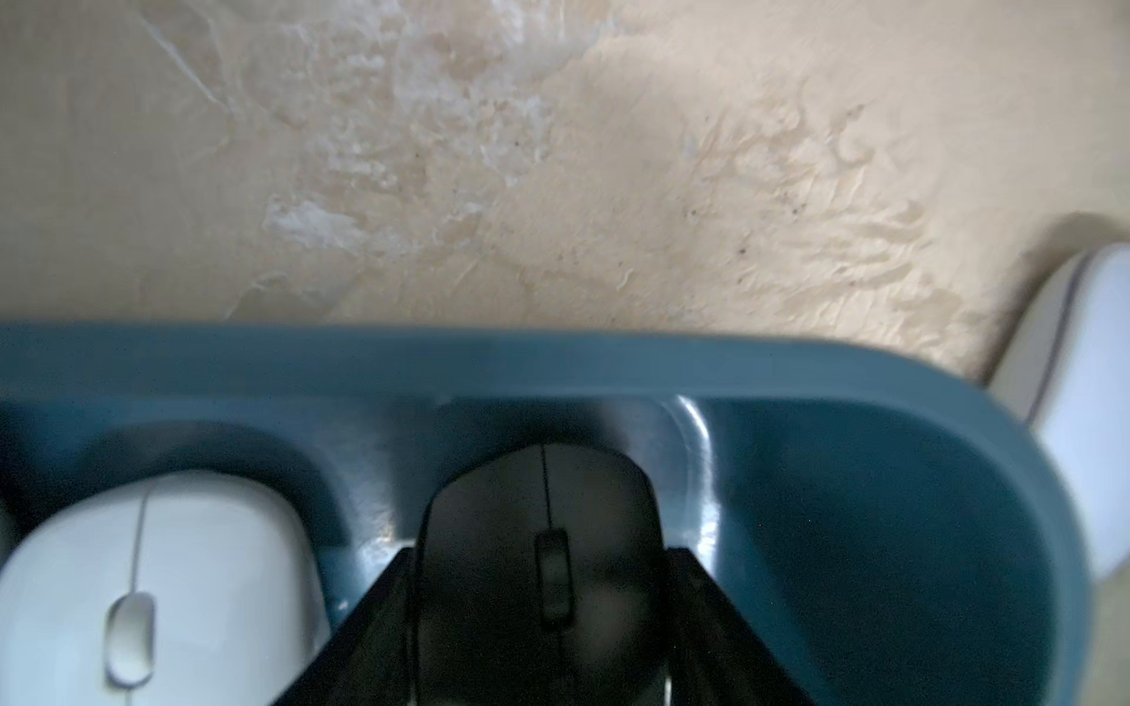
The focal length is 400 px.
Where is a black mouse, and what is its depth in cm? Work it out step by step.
Location: (541, 586)
Endpoints: (415, 575), (663, 575)
Size in pixels = 663 - 415 = 248 px
Real size: about 5.1 cm
Distance = focal length * real size / size in pixels = 400 * 5.1 / 248 = 8.2 cm
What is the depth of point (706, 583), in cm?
7.4
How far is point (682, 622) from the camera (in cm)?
7.2
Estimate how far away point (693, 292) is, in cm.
10.0
